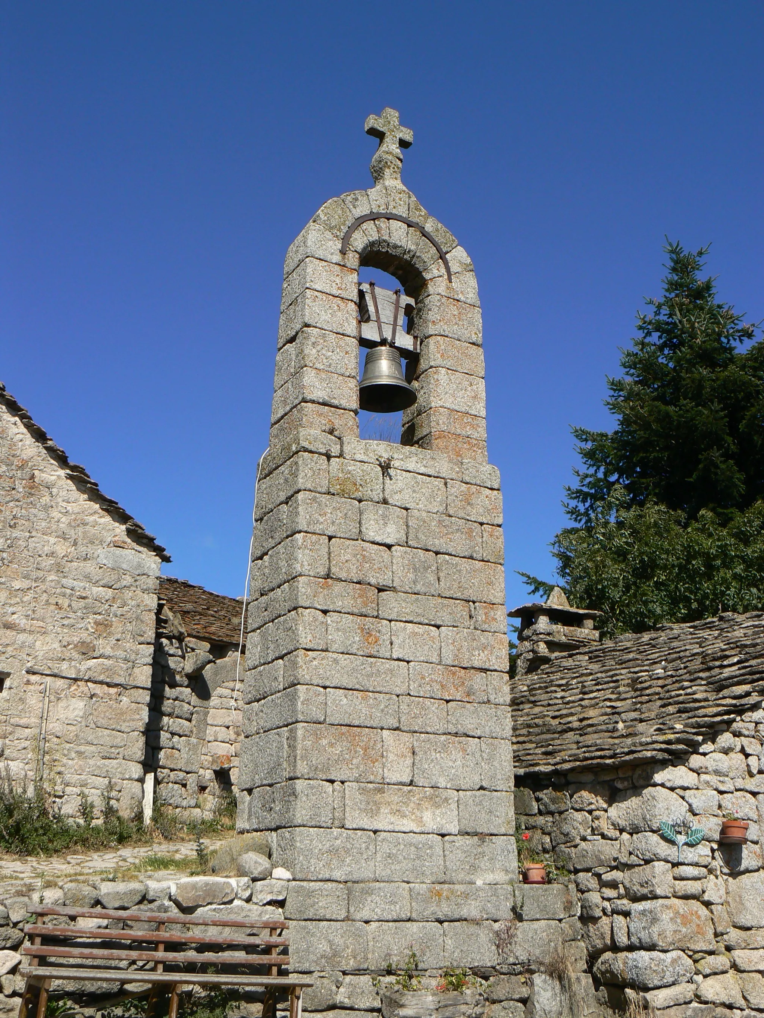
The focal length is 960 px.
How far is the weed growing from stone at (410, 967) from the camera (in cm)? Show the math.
Opposite edges: (410, 947), (418, 990)
True size ≈ 25.7 cm
Apparent size = √((418 − 410)² + (990 − 947)²) = 44 px
Depth = focal length × true size ÷ apparent size = 960 × 25.7 ÷ 44 = 560.7 cm
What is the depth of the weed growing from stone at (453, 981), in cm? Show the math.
Opposite edges: (437, 981), (477, 980)
True size ≈ 23.7 cm
Apparent size = √((477 − 437)² + (981 − 980)²) = 40 px
Depth = focal length × true size ÷ apparent size = 960 × 23.7 ÷ 40 = 568.8 cm
